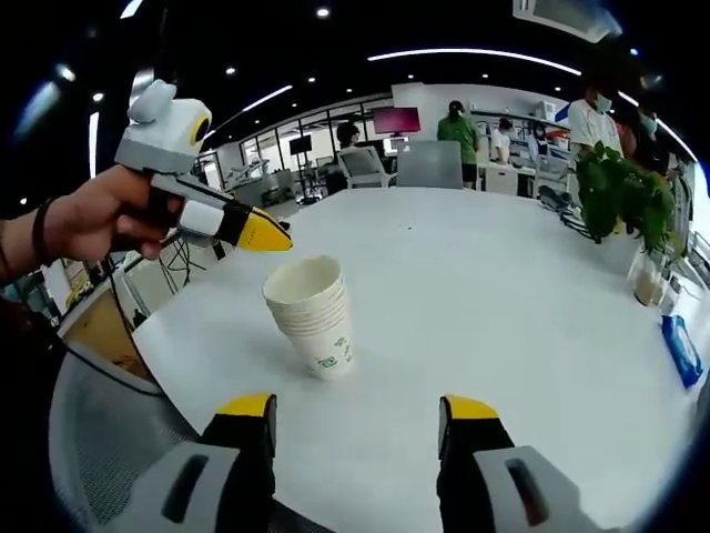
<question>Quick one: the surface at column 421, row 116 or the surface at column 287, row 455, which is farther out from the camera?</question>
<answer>The surface at column 421, row 116, it's more distant.</answer>
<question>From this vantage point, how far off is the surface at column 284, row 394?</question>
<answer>Around 0.8 feet.</answer>
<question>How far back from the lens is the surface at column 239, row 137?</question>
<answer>The camera is 16.5 feet from the surface at column 239, row 137.</answer>
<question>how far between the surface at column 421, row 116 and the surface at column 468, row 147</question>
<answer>Around 9.3 feet, point to point.</answer>
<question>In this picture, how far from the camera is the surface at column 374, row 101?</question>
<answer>The depth is 14.1 feet.</answer>
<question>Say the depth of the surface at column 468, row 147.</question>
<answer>About 6.1 feet from the camera.</answer>
